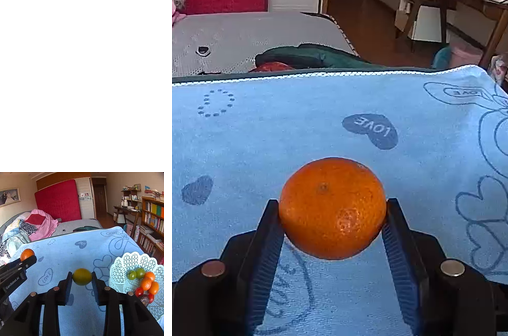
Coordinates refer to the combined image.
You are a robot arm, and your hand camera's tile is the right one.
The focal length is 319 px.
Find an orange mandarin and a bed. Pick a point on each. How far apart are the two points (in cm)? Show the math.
Orange mandarin: at (332, 207), depth ≈ 10.2 cm
Bed: at (243, 39), depth ≈ 159.9 cm
Offset across the image ≈ 67.8 cm
Depth offset = 159.9 − 10.2 = 149.7 cm
Total distance = √(offset across the image² + depth offset²) = √(67.8² + 149.7²) = 164.3 cm
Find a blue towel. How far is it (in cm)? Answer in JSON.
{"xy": [181, 158], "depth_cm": 31.0}
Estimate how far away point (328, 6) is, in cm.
398.9
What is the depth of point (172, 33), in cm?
165.9
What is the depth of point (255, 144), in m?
0.35
